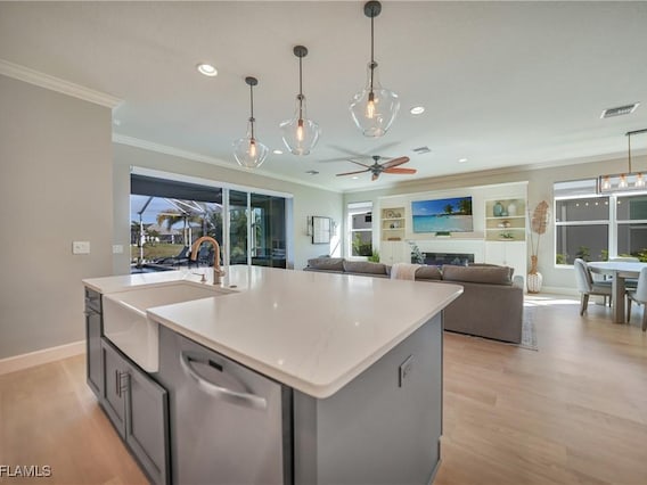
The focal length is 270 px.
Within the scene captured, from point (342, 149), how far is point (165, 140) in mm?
2751

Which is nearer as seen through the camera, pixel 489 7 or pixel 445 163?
pixel 489 7

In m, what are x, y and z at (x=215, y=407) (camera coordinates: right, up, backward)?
(-0.35, -0.53, -0.90)

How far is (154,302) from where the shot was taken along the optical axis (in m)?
1.94

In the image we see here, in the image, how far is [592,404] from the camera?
188 cm

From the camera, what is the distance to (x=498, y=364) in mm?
2510

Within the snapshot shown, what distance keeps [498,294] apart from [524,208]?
12.5 ft

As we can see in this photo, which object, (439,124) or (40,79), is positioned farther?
(439,124)

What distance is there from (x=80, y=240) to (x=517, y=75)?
4.63 metres

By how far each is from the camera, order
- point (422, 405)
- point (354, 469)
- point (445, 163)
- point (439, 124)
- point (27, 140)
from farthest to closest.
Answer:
point (445, 163) → point (439, 124) → point (27, 140) → point (422, 405) → point (354, 469)

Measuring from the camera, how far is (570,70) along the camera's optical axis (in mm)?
2349

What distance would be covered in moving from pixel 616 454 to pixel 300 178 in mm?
6349

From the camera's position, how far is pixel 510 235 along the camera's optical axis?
5.97 m

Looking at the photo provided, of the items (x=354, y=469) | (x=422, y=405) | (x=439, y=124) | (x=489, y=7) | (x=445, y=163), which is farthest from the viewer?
(x=445, y=163)

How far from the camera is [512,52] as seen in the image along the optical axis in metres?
2.15

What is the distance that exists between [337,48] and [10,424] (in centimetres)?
350

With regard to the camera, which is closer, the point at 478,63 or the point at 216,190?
the point at 478,63

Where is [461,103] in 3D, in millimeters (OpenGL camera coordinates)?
(1576, 1577, -2998)

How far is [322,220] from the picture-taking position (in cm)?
762

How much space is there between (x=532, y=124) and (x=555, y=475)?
3929 millimetres

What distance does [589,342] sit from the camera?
2937mm

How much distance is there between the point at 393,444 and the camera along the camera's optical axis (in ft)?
3.21

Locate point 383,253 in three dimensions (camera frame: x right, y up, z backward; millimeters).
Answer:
(1769, -318, -7833)
